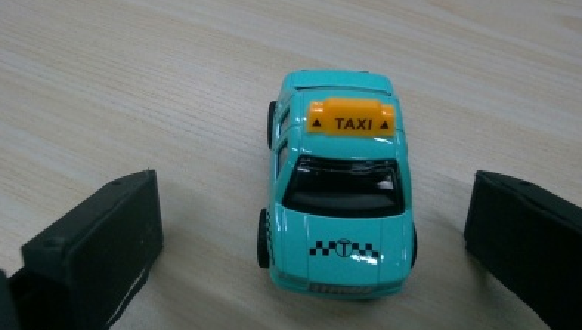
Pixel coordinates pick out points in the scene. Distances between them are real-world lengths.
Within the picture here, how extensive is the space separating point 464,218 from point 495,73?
0.216 ft

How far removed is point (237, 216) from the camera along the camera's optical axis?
3.99 inches

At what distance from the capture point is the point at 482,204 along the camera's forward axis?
80 mm

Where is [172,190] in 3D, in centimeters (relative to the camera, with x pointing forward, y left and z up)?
(10.5, 3.9, -0.8)

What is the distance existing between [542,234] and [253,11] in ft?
0.439

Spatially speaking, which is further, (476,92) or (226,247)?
(476,92)

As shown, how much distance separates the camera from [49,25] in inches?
5.47

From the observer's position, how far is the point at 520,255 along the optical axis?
0.071m

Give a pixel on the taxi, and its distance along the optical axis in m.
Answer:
(339, 197), 0.077 m

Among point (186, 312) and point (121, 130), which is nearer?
point (186, 312)

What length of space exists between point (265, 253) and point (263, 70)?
77 mm

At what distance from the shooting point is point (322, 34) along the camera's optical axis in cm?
13.8

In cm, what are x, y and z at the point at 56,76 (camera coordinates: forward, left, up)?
(12.6, 9.5, 3.6)

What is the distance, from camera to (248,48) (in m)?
0.134

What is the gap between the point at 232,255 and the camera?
0.096 meters

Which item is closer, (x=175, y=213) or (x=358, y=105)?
(x=358, y=105)

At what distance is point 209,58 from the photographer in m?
0.131

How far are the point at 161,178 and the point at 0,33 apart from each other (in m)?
0.109
